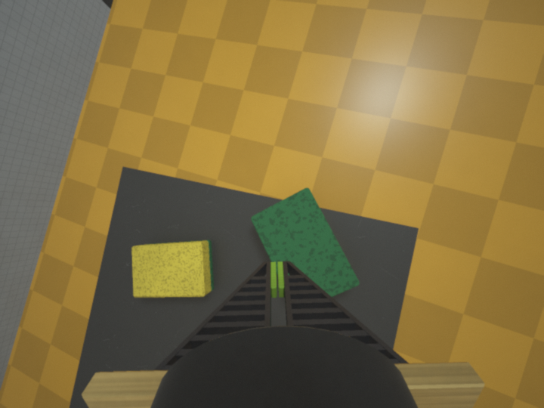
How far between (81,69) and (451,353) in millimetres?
860

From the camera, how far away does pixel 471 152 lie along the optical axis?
0.710 ft

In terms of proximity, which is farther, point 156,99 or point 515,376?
point 156,99

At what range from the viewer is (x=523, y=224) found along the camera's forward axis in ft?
0.671

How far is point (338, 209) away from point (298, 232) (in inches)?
2.04

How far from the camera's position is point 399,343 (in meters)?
0.220

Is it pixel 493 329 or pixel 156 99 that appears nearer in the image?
pixel 493 329

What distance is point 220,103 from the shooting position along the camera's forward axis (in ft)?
0.898

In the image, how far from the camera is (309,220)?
0.712ft

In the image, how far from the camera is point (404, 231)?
223mm

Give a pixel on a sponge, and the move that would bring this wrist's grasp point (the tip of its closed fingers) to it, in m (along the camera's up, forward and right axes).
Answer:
(305,242), offset (-0.006, 0.105, 0.029)

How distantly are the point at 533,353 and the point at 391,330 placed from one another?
112 mm

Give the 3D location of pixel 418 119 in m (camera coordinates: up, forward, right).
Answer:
(0.084, 0.227, 0.145)

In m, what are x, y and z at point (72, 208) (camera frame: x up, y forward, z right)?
(-0.007, 0.311, -0.268)

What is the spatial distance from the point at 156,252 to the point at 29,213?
539 mm

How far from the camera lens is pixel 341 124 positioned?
0.243m

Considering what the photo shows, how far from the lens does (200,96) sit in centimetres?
28.0
